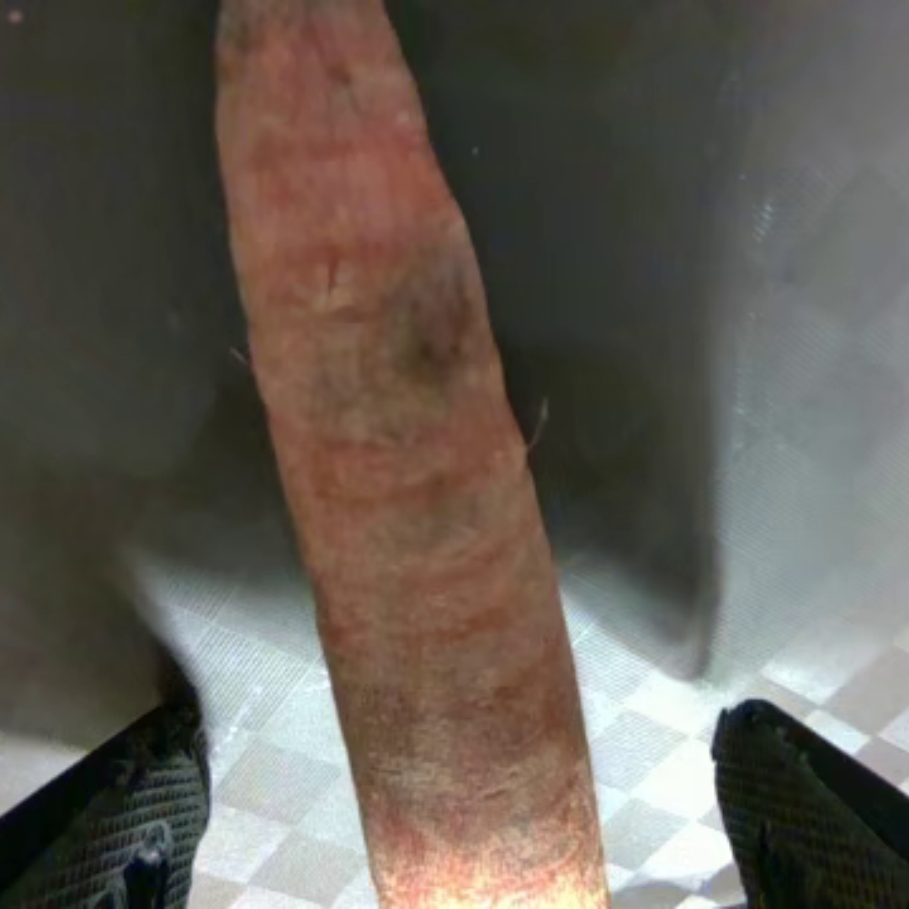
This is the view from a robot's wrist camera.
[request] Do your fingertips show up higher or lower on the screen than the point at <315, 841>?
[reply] Higher.
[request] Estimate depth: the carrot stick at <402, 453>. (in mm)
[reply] 60 millimetres.
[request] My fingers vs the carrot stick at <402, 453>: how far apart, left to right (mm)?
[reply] Left by 3 millimetres.
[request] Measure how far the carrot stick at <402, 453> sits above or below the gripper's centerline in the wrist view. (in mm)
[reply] Up by 46 millimetres.
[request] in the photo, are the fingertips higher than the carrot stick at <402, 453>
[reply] No.
